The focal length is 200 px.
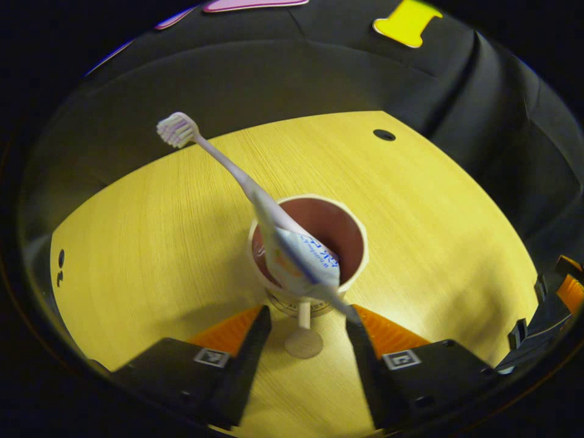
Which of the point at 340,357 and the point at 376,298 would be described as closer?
the point at 340,357

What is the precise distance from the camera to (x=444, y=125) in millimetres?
452

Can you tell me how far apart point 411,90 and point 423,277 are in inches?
20.82

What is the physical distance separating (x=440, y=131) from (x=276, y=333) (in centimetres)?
80.5

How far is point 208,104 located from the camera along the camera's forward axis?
0.26m

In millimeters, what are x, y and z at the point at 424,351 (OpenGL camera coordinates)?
(62, -74, -56)

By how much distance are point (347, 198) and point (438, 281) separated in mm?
190

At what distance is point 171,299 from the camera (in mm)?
187

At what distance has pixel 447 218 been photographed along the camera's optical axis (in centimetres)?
24.9

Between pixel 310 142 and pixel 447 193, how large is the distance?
0.942 feet

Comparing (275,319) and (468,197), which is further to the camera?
(468,197)

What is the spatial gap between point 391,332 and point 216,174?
32.0 cm

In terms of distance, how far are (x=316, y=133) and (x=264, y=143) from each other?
0.352ft

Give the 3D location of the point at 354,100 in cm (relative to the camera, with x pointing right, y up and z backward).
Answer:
(14.3, 33.3, -37.8)

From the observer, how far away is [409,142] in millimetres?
370

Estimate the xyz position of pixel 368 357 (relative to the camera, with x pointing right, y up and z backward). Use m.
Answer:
(0.037, -0.082, -0.071)

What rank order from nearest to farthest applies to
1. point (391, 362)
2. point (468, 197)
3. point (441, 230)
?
point (391, 362) → point (441, 230) → point (468, 197)

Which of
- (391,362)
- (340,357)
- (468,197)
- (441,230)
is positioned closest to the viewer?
(391,362)

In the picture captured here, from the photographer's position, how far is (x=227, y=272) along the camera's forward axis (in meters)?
0.21

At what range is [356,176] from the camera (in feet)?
0.96

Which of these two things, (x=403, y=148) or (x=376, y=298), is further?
(x=403, y=148)

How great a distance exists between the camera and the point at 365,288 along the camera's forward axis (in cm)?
19.7

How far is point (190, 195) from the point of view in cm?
27.3
